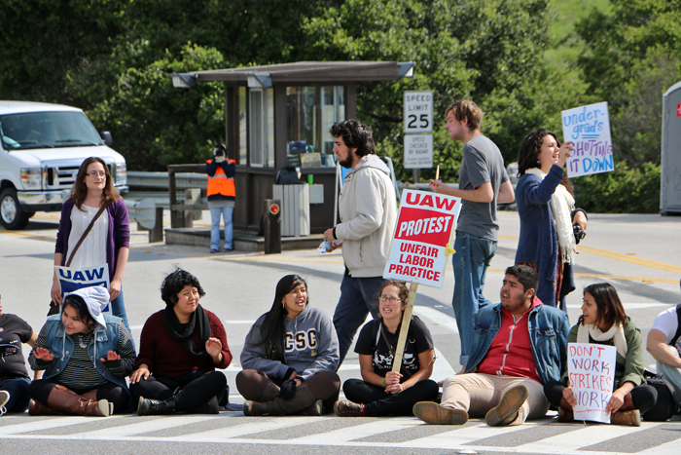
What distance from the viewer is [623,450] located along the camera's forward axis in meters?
9.69

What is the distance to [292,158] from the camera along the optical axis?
29391mm

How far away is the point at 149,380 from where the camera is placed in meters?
12.5

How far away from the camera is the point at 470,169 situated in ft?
42.0

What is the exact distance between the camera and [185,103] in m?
51.4

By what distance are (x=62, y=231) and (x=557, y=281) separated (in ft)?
12.6

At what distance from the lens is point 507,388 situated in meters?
11.8

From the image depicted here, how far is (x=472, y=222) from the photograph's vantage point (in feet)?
42.7

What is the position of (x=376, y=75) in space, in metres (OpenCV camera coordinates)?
(0.59, -2.44, 28.72)

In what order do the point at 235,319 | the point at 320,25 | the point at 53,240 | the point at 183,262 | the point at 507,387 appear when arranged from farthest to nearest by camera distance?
the point at 320,25, the point at 53,240, the point at 183,262, the point at 235,319, the point at 507,387

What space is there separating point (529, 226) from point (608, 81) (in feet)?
166

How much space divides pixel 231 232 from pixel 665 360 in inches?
661

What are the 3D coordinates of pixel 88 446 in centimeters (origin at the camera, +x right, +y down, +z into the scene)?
(-145, 126, 1026)

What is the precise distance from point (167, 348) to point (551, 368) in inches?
110

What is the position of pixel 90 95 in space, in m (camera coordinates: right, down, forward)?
(-7.36, -3.88, 52.72)

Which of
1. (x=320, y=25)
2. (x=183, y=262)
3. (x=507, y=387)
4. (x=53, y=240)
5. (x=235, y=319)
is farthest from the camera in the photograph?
(x=320, y=25)

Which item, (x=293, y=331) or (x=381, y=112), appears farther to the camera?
(x=381, y=112)

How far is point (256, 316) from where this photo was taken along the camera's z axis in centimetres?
1934

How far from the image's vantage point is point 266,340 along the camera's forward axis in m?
12.7

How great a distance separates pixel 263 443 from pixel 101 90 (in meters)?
42.5

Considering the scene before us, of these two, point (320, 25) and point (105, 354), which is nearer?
point (105, 354)

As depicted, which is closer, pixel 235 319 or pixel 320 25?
pixel 235 319

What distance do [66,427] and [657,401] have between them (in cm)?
379
